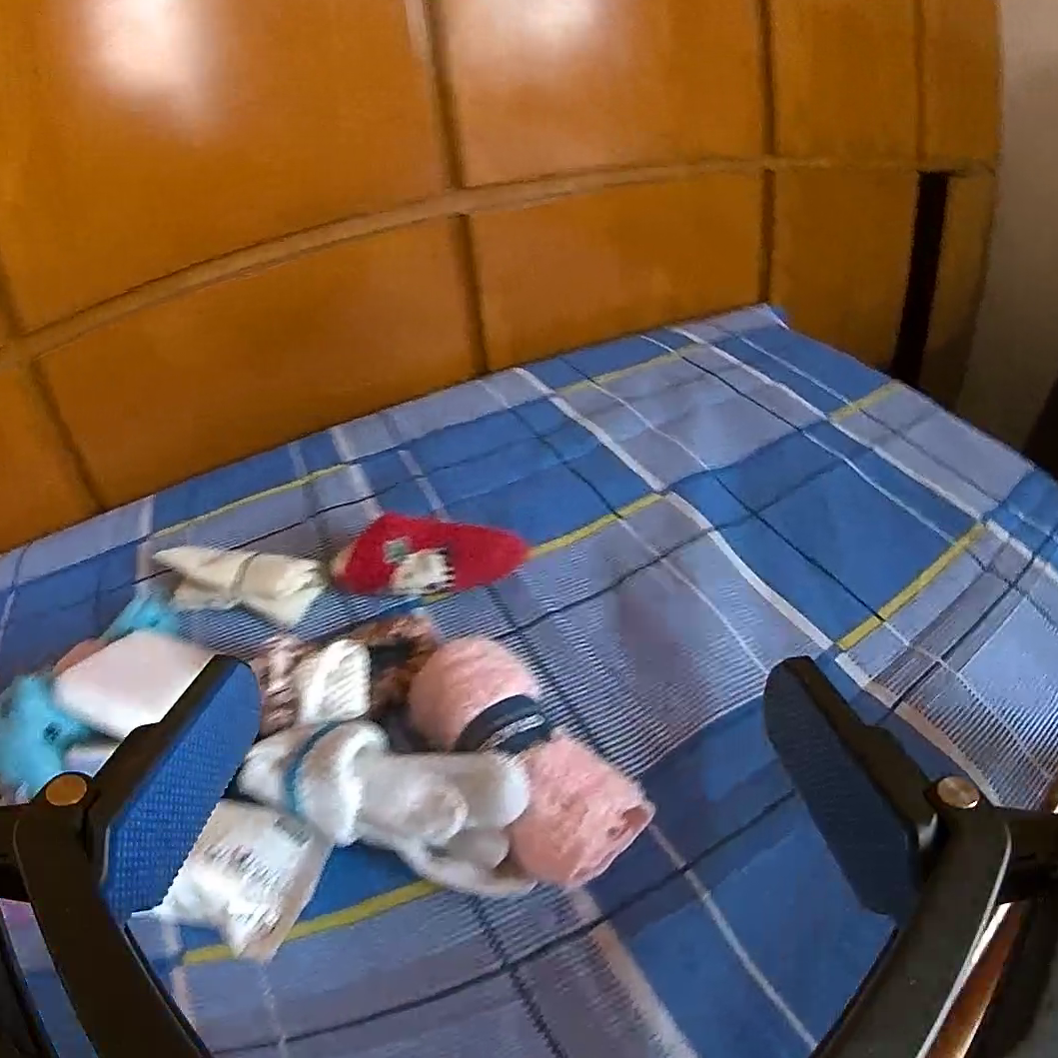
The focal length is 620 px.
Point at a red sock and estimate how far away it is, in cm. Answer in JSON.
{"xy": [399, 556], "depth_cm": 33.3}
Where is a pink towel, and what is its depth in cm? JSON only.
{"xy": [586, 813], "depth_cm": 19.3}
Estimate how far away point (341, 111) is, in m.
0.40
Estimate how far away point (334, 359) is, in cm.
50.3
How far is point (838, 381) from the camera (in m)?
0.49
